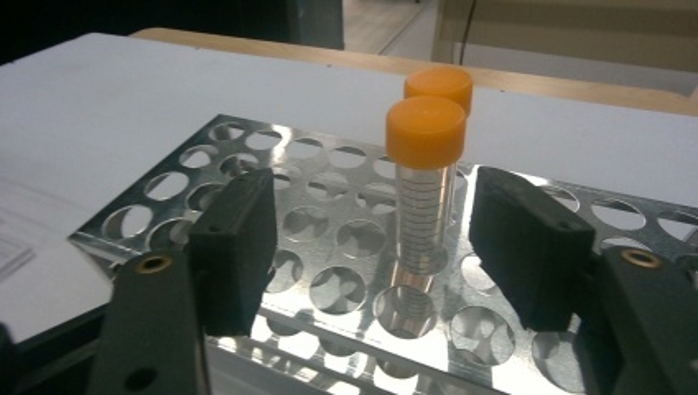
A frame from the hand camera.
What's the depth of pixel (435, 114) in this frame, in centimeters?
Somewhere near 9.3 cm.
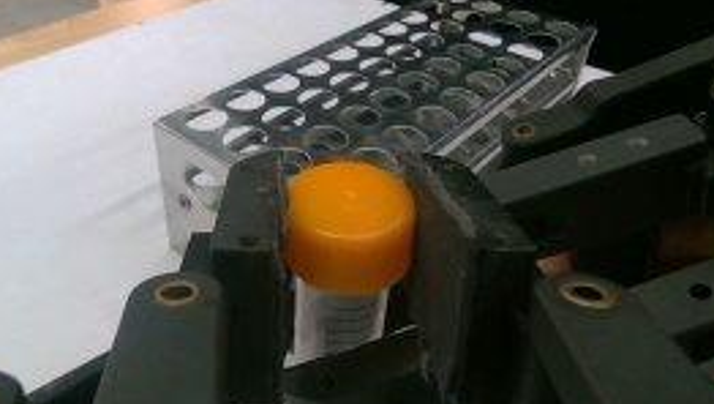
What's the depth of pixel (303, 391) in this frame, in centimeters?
Somewhere near 10.2 cm.
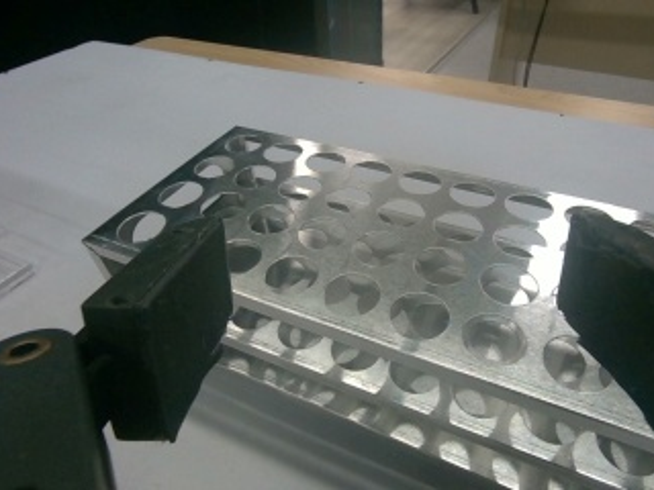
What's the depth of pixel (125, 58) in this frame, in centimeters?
Somewhere near 55.7 cm.
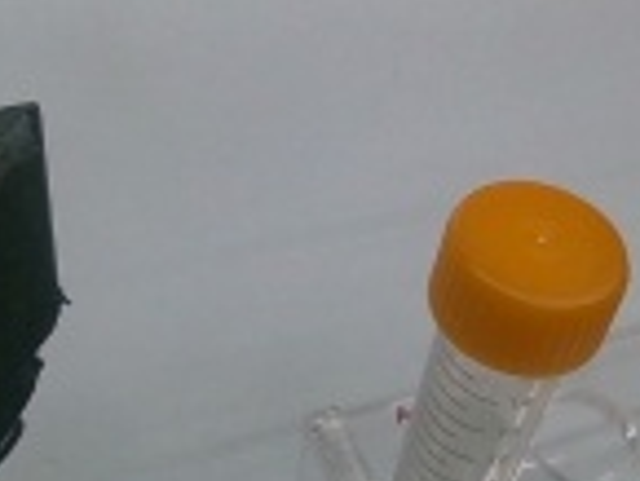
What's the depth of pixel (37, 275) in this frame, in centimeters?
Somewhere near 9.0 cm.
